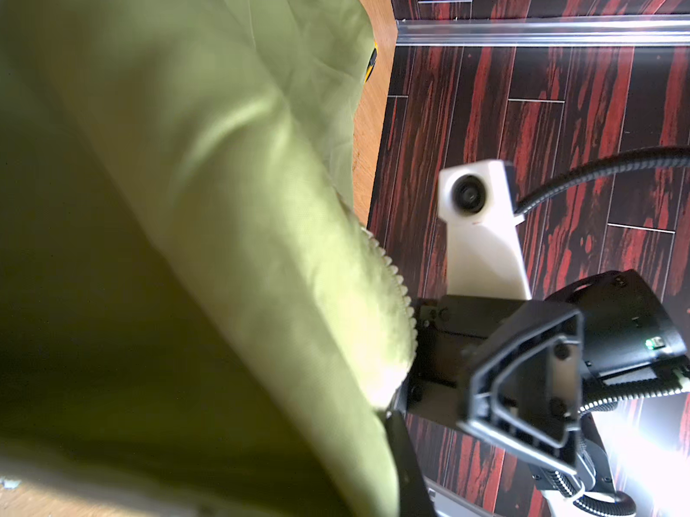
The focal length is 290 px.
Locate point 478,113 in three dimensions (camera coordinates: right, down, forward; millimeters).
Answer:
(298, -301, 618)

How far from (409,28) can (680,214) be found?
2.158 ft

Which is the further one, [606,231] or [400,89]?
[400,89]

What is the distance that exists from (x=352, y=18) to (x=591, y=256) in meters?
0.588

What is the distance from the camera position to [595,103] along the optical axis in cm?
53.6

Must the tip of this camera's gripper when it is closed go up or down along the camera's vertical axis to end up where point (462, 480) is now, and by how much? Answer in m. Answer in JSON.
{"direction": "down", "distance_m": 0.418}

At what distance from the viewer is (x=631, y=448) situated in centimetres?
49.5

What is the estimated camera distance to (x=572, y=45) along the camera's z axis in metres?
0.555

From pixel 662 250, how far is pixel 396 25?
683 millimetres

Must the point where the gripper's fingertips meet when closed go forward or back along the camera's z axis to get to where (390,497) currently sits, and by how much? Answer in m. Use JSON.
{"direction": "back", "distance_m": 0.033}

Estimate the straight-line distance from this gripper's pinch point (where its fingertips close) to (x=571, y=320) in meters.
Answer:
0.092

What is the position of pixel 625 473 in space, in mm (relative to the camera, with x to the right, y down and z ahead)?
(546, 393, 495)

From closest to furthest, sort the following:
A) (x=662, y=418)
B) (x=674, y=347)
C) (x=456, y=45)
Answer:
1. (x=674, y=347)
2. (x=662, y=418)
3. (x=456, y=45)

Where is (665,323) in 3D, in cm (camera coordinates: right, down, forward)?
(19.0, 3.6, 14.9)

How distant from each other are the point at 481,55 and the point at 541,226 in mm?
378

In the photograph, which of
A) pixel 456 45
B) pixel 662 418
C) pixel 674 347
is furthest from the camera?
pixel 456 45

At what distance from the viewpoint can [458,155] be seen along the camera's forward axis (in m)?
0.630

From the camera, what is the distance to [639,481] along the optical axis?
489 mm

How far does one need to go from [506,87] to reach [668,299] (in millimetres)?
510

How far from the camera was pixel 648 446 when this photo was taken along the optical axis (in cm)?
48.4

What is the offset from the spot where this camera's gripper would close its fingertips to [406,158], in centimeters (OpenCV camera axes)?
(13.8, -27.2, 58.0)

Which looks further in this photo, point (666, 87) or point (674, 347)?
point (666, 87)

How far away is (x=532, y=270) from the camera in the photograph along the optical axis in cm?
56.7

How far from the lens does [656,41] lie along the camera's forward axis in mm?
497

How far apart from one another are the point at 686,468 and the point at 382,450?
2.666ft

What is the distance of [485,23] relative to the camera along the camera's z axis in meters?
0.593
